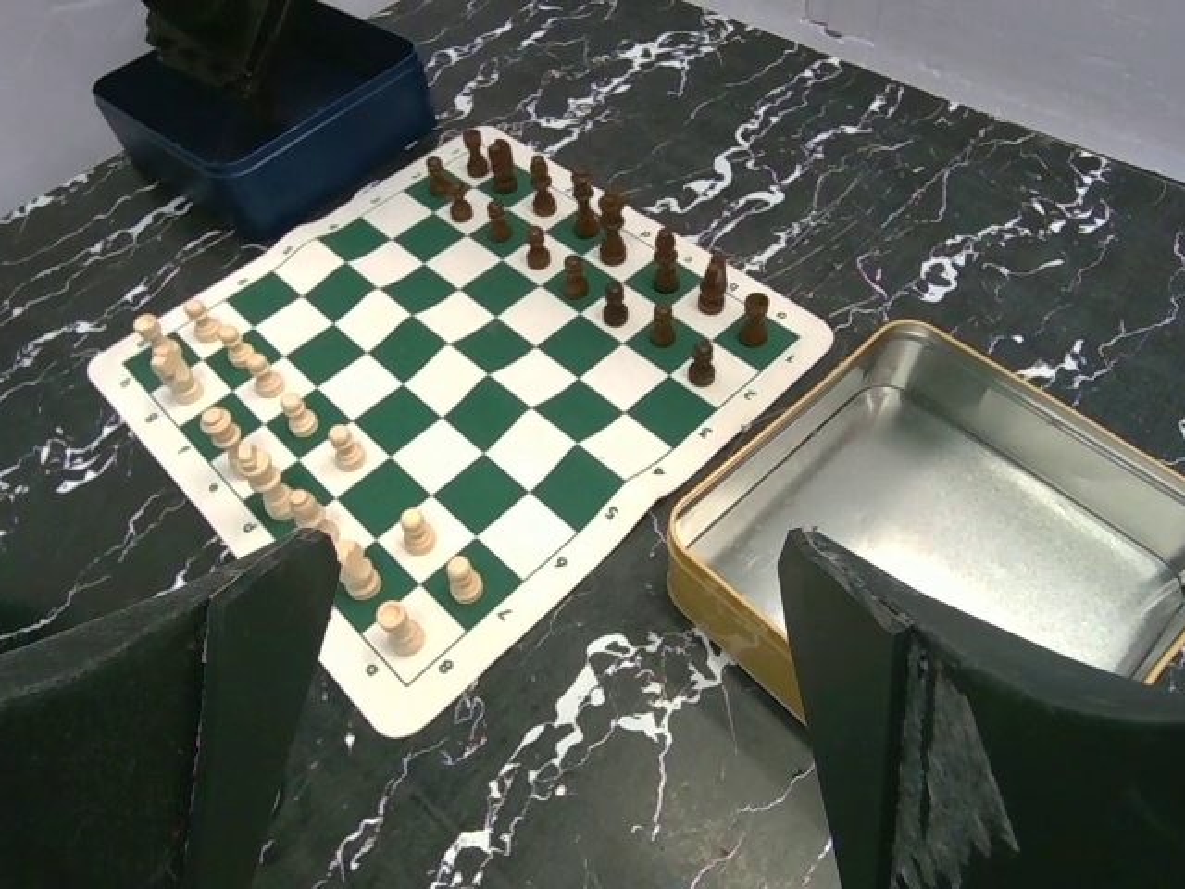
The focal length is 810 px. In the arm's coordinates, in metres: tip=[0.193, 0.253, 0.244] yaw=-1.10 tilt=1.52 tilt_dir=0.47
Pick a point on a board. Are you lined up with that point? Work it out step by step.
Board: at (530, 417)
Spot straight below the gripper: (620, 826)
Gap right in the picture ~ -0.043 m
Gap up in the picture ~ 0.214 m
Picture right, in the arm's axes = (cos(yaw), sin(yaw)) = (cos(-1.10), sin(-1.10)) = (0.454, -0.891)
Picture up, in the arm's axes = (-sin(yaw), cos(yaw)) = (0.891, 0.454)
Move = gap right * picture right + gap up * picture up = -0.043 * (0.454, -0.891) + 0.214 * (0.891, 0.454) = (0.171, 0.135) m
Goal = tip + move = (0.193, 0.253) + (0.171, 0.135) = (0.364, 0.388) m
Distance to move = sqrt(0.171**2 + 0.135**2) = 0.218 m
Lined up (within 0.02 m)? 0.218 >= 0.02, so no
